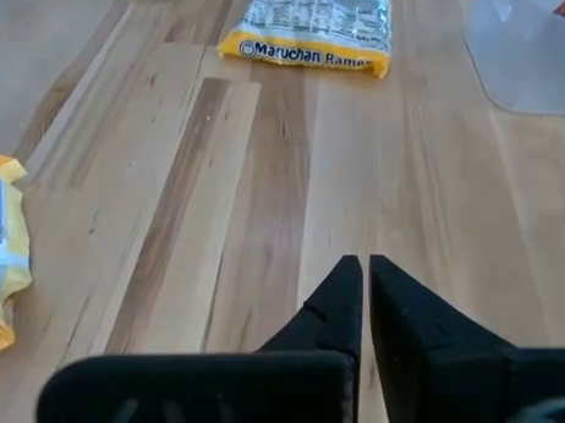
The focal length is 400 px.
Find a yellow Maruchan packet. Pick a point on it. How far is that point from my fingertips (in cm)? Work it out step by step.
Where the fingertips would meet: at (369, 271), depth ≈ 10.9 cm
Yellow Maruchan packet: at (316, 25), depth ≈ 30.9 cm
Forward = object depth − fingertip depth = 30.9 − 10.9 = 20.0 cm
Right of the fingertips ≈ -2.2 cm
Down from the fingertips ≈ -15.8 cm
Total distance = √(forward² + right² + down²) = √(20.0² + (-2.2)² + (-15.8)²) = 25.6 cm
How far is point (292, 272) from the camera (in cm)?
21.9
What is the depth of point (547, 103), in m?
0.313
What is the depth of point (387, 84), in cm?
31.9
